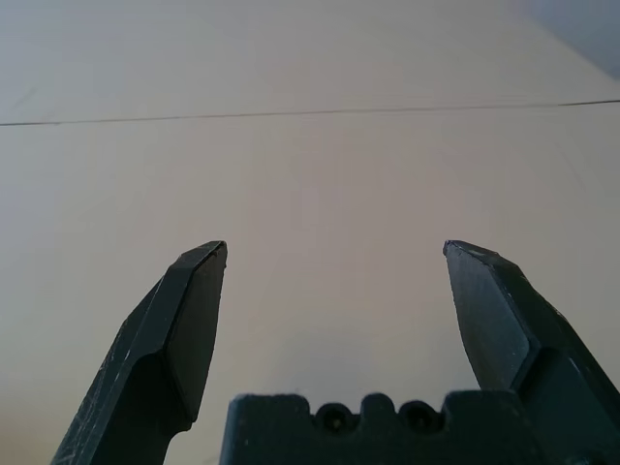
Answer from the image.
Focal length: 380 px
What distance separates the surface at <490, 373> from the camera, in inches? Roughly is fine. About 4 inches.
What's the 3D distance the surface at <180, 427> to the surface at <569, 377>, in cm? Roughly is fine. About 8 centimeters.
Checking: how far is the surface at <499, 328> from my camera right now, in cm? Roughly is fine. About 9 centimeters.
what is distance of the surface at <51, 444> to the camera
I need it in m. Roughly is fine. About 0.17 meters.
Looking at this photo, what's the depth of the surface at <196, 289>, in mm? About 92 millimeters.
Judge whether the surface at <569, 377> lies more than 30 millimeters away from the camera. Yes.
